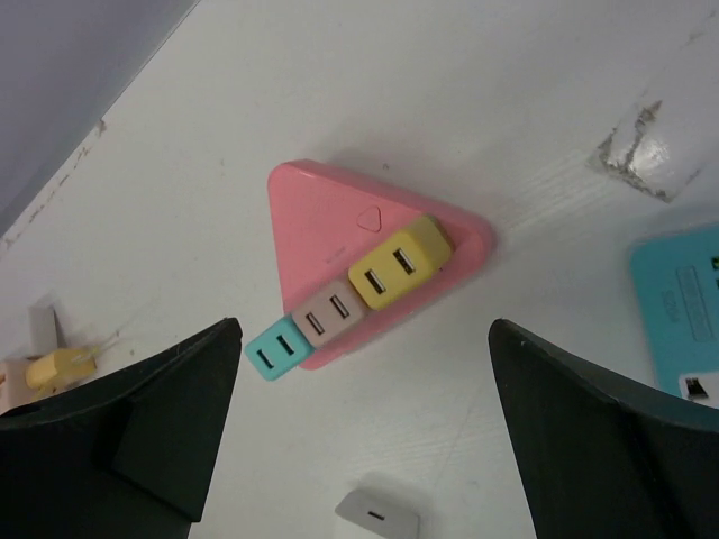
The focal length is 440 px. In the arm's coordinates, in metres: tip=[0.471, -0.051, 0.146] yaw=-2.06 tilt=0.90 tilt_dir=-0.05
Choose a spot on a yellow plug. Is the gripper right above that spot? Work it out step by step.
Yellow plug: pixel (418, 249)
Going straight down, the gripper lands at: (473, 289)
Offset right in the image ≈ -0.002 m
Offset up in the image ≈ 0.026 m
Image right, in the arm's axes = (cos(yaw), sin(yaw)) = (cos(-2.06), sin(-2.06)) = (-0.470, -0.883)
Image up, in the arm's axes = (-sin(yaw), cos(yaw)) = (0.883, -0.470)
Move = offset right * image right + offset up * image up = -0.002 * (-0.470, -0.883) + 0.026 * (0.883, -0.470) = (0.024, -0.010) m
Goal = tip + move = (0.471, -0.051) + (0.024, -0.010) = (0.495, -0.061) m
Distance to move = sqrt(0.024^2 + (-0.010)^2) = 0.026 m
Lined up (within 0.02 m)? 0.026 >= 0.02, so no
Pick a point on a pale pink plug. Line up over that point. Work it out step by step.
Pale pink plug: pixel (335, 309)
Going straight down, the gripper lands at: (473, 289)
Offset right in the image ≈ -0.046 m
Offset up in the image ≈ -0.004 m
Image right, in the arm's axes = (cos(yaw), sin(yaw)) = (cos(-2.06), sin(-2.06)) = (-0.470, -0.883)
Image up, in the arm's axes = (-sin(yaw), cos(yaw)) = (0.883, -0.470)
Move = offset right * image right + offset up * image up = -0.046 * (-0.470, -0.883) + (-0.004) * (0.883, -0.470) = (0.018, 0.042) m
Goal = tip + move = (0.471, -0.051) + (0.018, 0.042) = (0.489, -0.009) m
Distance to move = sqrt(0.018^2 + 0.042^2) = 0.046 m
Lined up before the move (within 0.02 m)? 0.046 >= 0.02, so no
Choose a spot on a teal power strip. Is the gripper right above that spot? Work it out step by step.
Teal power strip: pixel (675, 268)
Going straight down, the gripper lands at: (473, 289)
Offset right in the image ≈ 0.098 m
Offset up in the image ≈ 0.017 m
Image right, in the arm's axes = (cos(yaw), sin(yaw)) = (cos(-2.06), sin(-2.06)) = (-0.470, -0.883)
Image up, in the arm's axes = (-sin(yaw), cos(yaw)) = (0.883, -0.470)
Move = offset right * image right + offset up * image up = 0.098 * (-0.470, -0.883) + 0.017 * (0.883, -0.470) = (-0.031, -0.095) m
Goal = tip + move = (0.471, -0.051) + (-0.031, -0.095) = (0.440, -0.146) m
Distance to move = sqrt((-0.031)^2 + (-0.095)^2) = 0.100 m
Lined up (within 0.02 m)? 0.100 >= 0.02, so no
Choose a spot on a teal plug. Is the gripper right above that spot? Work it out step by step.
Teal plug: pixel (281, 348)
Going straight down, the gripper lands at: (473, 289)
Offset right in the image ≈ -0.082 m
Offset up in the image ≈ -0.029 m
Image right, in the arm's axes = (cos(yaw), sin(yaw)) = (cos(-2.06), sin(-2.06)) = (-0.470, -0.883)
Image up, in the arm's axes = (-sin(yaw), cos(yaw)) = (0.883, -0.470)
Move = offset right * image right + offset up * image up = -0.082 * (-0.470, -0.883) + (-0.029) * (0.883, -0.470) = (0.013, 0.086) m
Goal = tip + move = (0.471, -0.051) + (0.013, 0.086) = (0.484, 0.035) m
Distance to move = sqrt(0.013^2 + 0.086^2) = 0.087 m
Lined up (within 0.02 m)? 0.087 >= 0.02, so no
